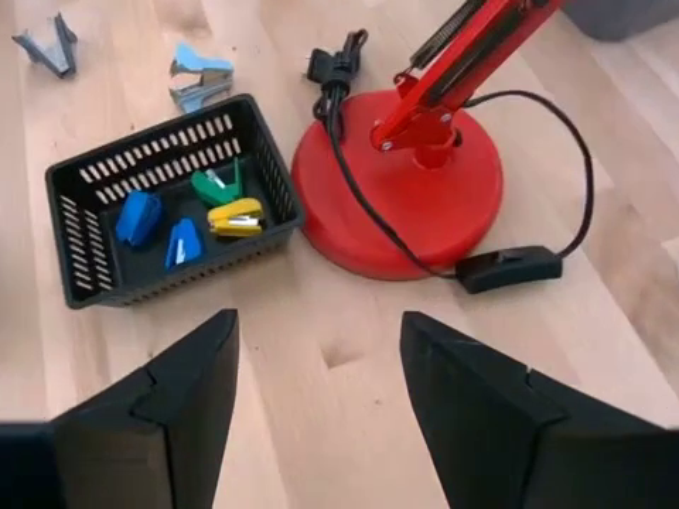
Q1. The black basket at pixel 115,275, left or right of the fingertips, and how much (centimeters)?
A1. 13.3 cm to the left.

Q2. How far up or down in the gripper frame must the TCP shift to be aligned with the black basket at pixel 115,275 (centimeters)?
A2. 7.7 cm down.

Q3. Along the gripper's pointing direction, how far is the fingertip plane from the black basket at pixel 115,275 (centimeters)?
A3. 21.4 cm.

